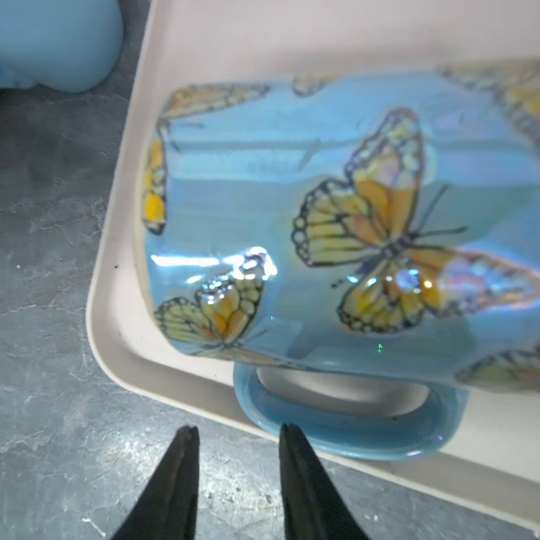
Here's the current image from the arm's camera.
Operator: Suppose the planner flips the frame vertically. Which side, right or left, holds the tray at (115, 262)? Format: JSON
Robot: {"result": "left"}
Operator: Which of the gripper's sides, right or left, faces away from the plain blue mug at (27, 38) from the wrist camera's view? Format: JSON
Robot: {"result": "right"}
Operator: If you kept only the pixel columns with index above width / 2, would the plain blue mug at (27, 38) still be visible? Format: JSON
Robot: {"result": "no"}
